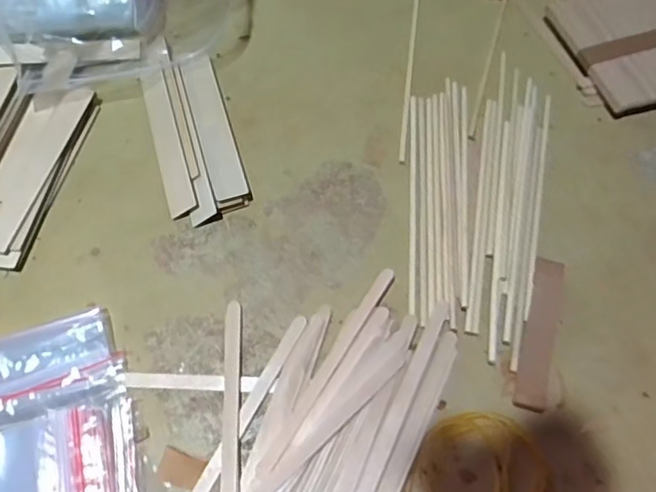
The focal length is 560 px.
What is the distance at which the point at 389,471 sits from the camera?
1.140ft

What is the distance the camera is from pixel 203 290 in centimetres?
40.6

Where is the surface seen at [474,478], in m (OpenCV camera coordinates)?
(0.086, 0.138, 0.352)

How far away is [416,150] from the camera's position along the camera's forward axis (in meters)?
0.454

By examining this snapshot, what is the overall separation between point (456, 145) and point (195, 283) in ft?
0.766

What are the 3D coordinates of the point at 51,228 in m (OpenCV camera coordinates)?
(-0.219, -0.013, 0.430)

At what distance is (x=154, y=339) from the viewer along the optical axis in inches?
15.37

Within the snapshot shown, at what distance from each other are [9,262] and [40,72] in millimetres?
180

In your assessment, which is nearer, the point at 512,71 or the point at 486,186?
the point at 486,186

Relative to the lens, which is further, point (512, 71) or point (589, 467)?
point (512, 71)

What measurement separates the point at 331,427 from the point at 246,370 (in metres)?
0.068

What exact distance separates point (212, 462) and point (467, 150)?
0.294m

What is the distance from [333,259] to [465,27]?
263 mm

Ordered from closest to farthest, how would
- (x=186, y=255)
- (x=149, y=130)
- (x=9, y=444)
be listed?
(x=9, y=444), (x=186, y=255), (x=149, y=130)

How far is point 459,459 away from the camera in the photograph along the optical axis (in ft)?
1.170

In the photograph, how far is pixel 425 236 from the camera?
420 mm

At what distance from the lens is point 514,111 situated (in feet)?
1.537

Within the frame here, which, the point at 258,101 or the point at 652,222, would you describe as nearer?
the point at 652,222

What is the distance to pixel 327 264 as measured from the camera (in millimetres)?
413

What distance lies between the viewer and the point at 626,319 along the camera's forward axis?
1.306 feet

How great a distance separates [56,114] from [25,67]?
0.209ft

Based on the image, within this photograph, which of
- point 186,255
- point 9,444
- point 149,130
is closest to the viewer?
point 9,444

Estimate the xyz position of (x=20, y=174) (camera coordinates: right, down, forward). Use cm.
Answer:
(-24.9, -5.7, 43.5)
